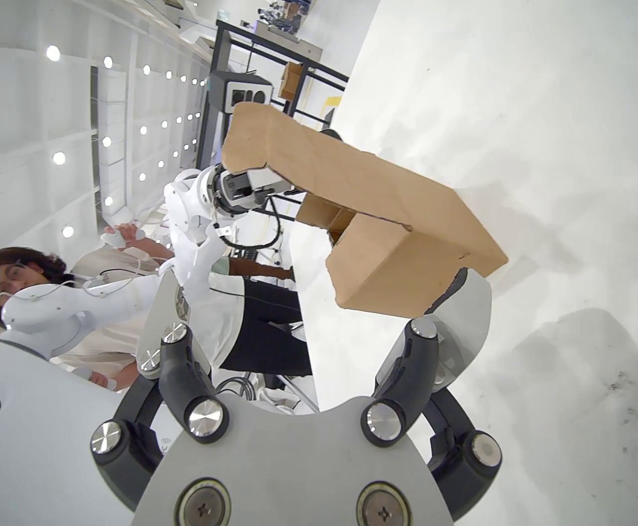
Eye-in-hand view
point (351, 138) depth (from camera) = 42.6 cm
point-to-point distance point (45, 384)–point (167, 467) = 45.4 cm
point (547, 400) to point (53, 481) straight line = 48.5 cm
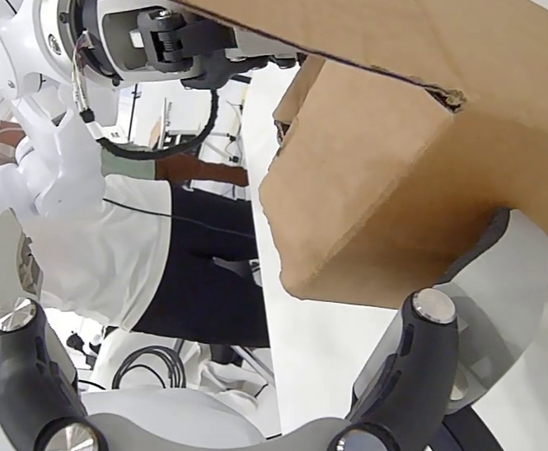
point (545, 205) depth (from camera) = 10.2 cm
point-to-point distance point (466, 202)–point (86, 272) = 80.2 cm
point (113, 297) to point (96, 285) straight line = 4.3 cm
